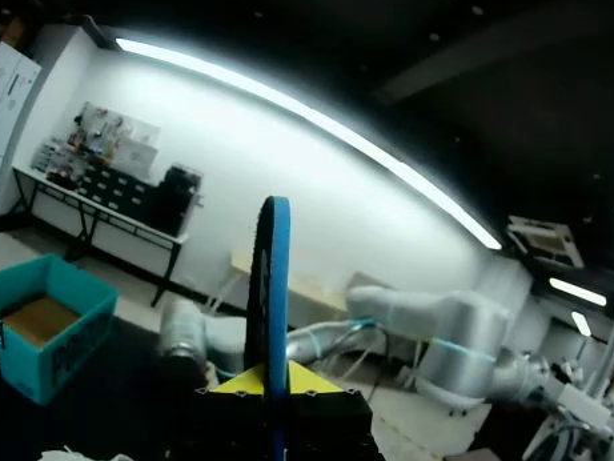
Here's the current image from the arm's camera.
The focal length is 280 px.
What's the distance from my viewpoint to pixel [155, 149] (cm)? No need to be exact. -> Approximately 243 centimeters.
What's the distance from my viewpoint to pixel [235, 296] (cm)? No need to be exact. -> Approximately 321 centimeters.
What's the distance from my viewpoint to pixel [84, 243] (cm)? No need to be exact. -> Approximately 258 centimeters.
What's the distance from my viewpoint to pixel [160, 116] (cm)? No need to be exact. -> Approximately 274 centimeters.
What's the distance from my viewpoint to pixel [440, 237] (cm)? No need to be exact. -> Approximately 392 centimeters.
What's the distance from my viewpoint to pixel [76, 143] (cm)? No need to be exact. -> Approximately 243 centimeters.
